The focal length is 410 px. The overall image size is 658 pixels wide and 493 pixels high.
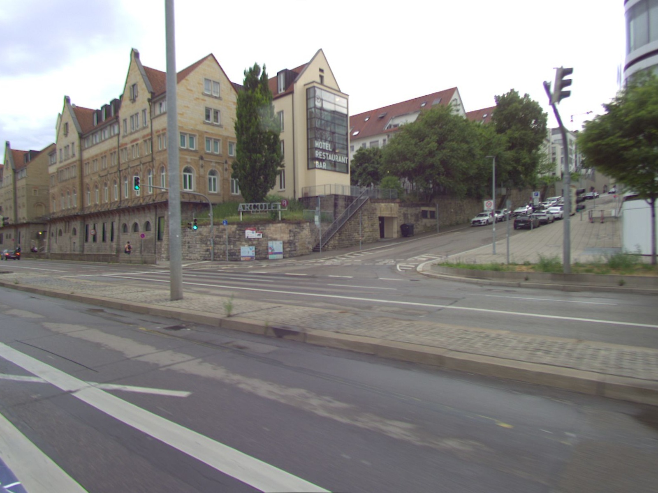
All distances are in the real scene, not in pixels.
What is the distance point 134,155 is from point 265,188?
17.6 m

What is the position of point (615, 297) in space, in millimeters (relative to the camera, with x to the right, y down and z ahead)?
(8160, 1425, 12259)

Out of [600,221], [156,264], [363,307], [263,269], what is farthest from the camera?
[600,221]

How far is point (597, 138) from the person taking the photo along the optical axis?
14.7m

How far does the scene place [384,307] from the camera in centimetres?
1001

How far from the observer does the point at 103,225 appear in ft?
160

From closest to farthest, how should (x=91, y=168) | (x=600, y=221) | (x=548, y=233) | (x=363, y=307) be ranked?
1. (x=363, y=307)
2. (x=548, y=233)
3. (x=600, y=221)
4. (x=91, y=168)

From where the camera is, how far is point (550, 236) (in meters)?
35.2

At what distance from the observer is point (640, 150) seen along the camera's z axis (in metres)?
13.5

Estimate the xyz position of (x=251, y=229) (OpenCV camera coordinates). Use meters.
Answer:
(-6.15, -1.29, 32.14)

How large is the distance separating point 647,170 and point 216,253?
2768cm

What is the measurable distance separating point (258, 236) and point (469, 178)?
124 feet

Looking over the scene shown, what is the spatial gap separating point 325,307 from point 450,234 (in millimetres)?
35493

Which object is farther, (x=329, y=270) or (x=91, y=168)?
(x=91, y=168)

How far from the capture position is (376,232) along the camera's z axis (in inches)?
1648

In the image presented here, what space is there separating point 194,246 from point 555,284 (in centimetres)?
2870

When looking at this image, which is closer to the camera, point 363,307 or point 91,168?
point 363,307

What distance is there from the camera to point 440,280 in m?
17.5

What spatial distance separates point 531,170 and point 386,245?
50805 mm

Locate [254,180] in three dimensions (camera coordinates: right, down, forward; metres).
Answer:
(-6.60, -5.66, 36.12)

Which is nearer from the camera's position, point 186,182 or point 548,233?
point 548,233

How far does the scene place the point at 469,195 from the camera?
5946cm

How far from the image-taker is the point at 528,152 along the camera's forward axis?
254 ft
